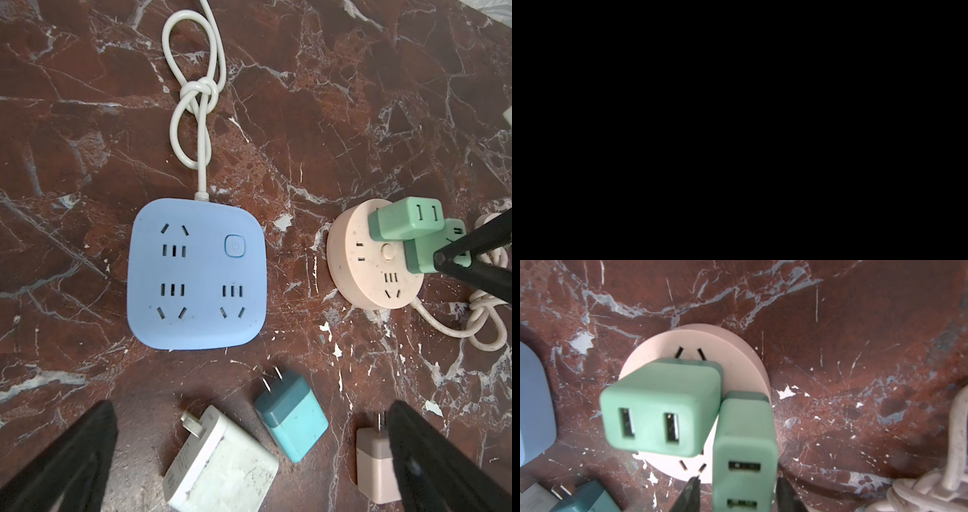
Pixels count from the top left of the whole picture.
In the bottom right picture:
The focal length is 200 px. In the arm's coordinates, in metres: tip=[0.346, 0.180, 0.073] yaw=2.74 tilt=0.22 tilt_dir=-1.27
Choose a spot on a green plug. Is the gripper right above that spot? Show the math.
Green plug: at (744, 460)
Where the gripper would land: (733, 486)
Offset right in the picture ≈ 0.006 m
Offset up in the picture ≈ 0.023 m
Picture right, in the arm's axes = (cos(yaw), sin(yaw)) = (cos(2.74), sin(2.74)) = (-0.920, 0.391)
Picture up, in the arm's axes = (-sin(yaw), cos(yaw)) = (-0.391, -0.920)
Move = offset right × picture right + offset up × picture up = 0.006 × (-0.920, 0.391) + 0.023 × (-0.391, -0.920) = (-0.015, -0.019) m
Goal = tip + move = (0.346, 0.180) + (-0.015, -0.019) = (0.331, 0.161) m
Length of the move = √((-0.015)² + (-0.019)²) = 0.024 m
Lined up (within 0.02 m)? 0.024 ≥ 0.02, so no
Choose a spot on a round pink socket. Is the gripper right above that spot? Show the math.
Round pink socket: at (735, 348)
Where the gripper would land: (733, 486)
Offset right in the picture ≈ -0.003 m
Offset up in the picture ≈ 0.055 m
Picture right, in the arm's axes = (cos(yaw), sin(yaw)) = (cos(2.74), sin(2.74)) = (-0.920, 0.391)
Picture up, in the arm's axes = (-sin(yaw), cos(yaw)) = (-0.391, -0.920)
Move = offset right × picture right + offset up × picture up = -0.003 × (-0.920, 0.391) + 0.055 × (-0.391, -0.920) = (-0.019, -0.052) m
Goal = tip + move = (0.346, 0.180) + (-0.019, -0.052) = (0.327, 0.128) m
Length of the move = √((-0.019)² + (-0.052)²) = 0.055 m
Lined up (within 0.02 m)? 0.055 ≥ 0.02, so no
